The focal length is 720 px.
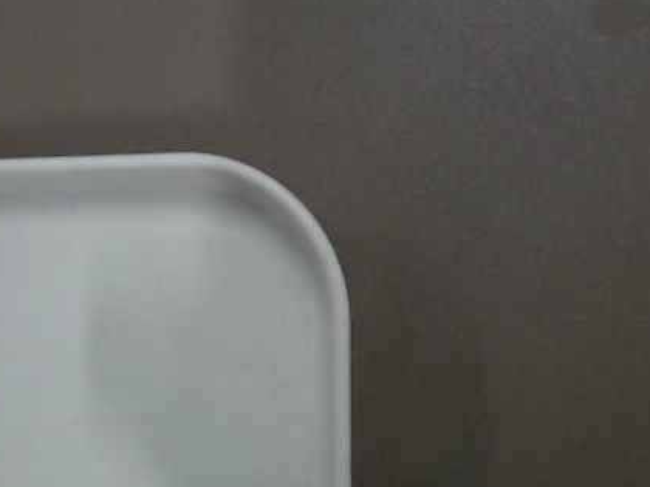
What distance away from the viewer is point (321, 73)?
166mm

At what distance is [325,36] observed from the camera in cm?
16.6

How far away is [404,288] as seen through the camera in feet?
0.541

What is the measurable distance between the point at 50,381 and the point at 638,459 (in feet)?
0.439

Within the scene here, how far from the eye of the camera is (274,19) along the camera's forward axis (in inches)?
6.60

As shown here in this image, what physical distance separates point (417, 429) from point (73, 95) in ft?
0.379

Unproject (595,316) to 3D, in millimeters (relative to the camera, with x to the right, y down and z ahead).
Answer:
(58, 16, 160)

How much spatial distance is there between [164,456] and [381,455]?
0.050 metres

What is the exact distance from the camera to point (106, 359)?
16.7cm

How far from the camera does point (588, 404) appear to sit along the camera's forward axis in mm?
160

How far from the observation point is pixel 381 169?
165 millimetres

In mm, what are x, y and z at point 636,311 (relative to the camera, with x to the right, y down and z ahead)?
(67, 15, 158)

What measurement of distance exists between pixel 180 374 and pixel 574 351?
0.291 ft

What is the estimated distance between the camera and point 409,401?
165mm

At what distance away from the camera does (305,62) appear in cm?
16.7

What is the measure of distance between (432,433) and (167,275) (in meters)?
0.071

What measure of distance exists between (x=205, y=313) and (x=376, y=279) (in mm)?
40

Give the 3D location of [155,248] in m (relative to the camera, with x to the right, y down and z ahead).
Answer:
(-0.040, 0.001, 0.166)
